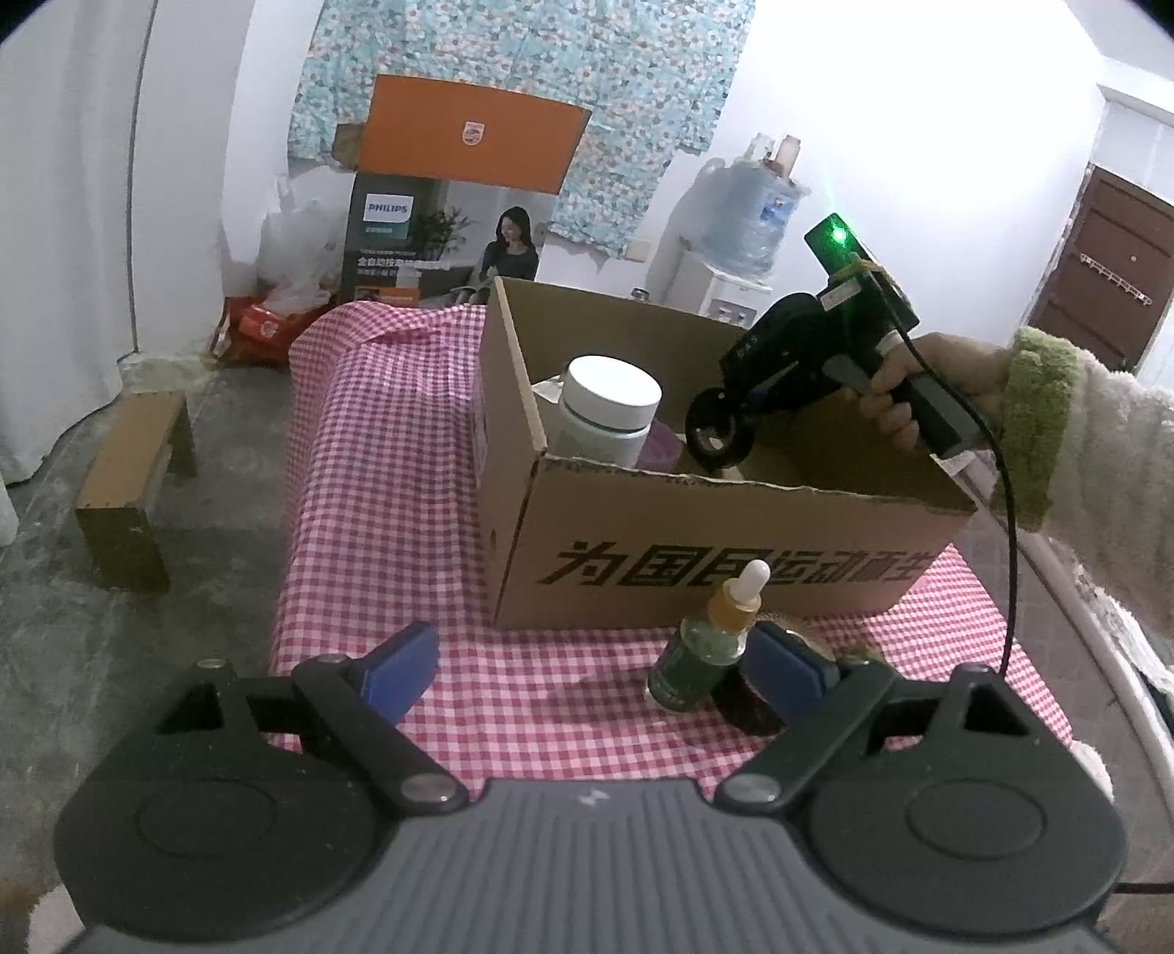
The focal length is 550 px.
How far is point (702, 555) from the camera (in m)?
0.27
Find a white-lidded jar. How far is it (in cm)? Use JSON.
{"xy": [609, 402], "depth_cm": 27.0}
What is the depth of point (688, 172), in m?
1.73
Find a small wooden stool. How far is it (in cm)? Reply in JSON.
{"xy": [148, 442], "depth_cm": 66.6}
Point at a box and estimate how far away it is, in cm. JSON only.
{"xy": [850, 518], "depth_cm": 27.4}
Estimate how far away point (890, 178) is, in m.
1.79
